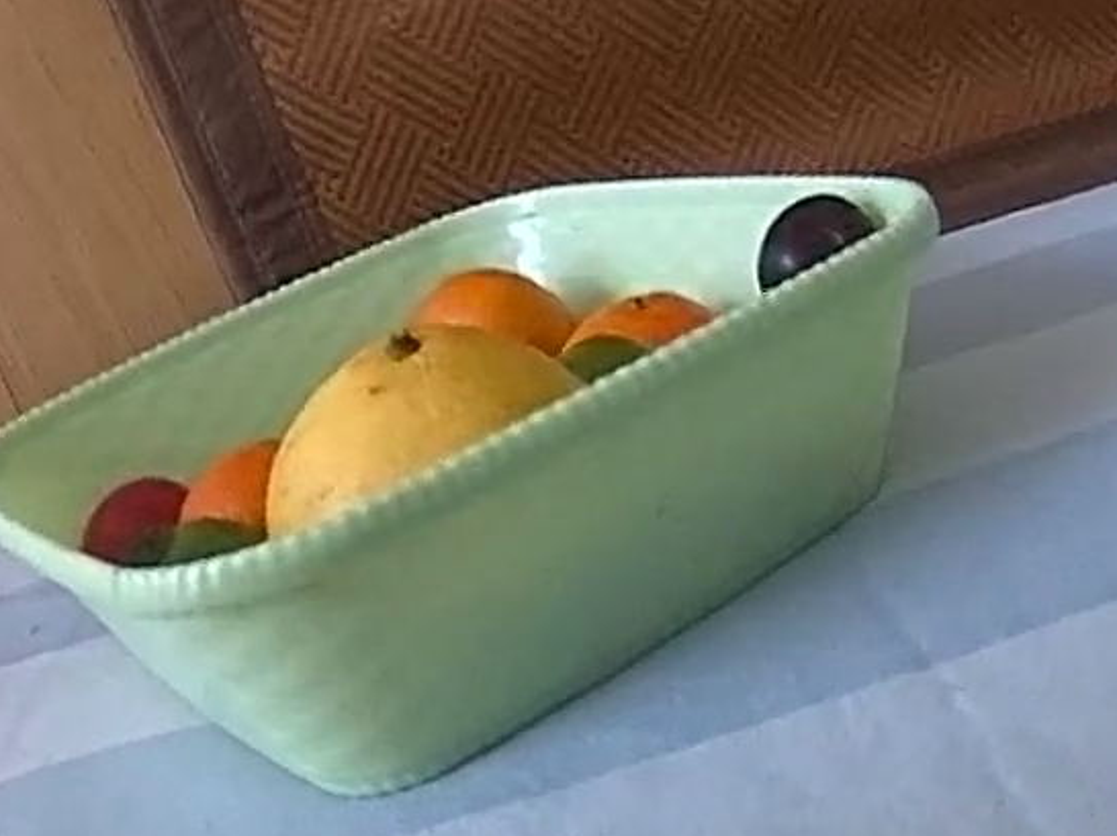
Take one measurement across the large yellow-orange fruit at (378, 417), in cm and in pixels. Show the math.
Actual size ≈ 4.8 cm
Endpoints: (272, 472), (523, 343)
Size in the image = √((523 - 272)² + (472 - 343)²) = 282 px
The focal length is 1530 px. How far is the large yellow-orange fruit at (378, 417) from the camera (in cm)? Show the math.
Depth = focal length · actual size / size in the image = 1530 · 4.8 / 282 = 26.0 cm
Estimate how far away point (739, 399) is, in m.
0.246
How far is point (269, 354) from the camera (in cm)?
38.2
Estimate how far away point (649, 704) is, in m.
0.250
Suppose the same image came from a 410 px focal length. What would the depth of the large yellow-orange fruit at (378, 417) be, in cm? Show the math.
Depth = focal length · actual size / size in the image = 410 · 4.8 / 282 = 7.0 cm
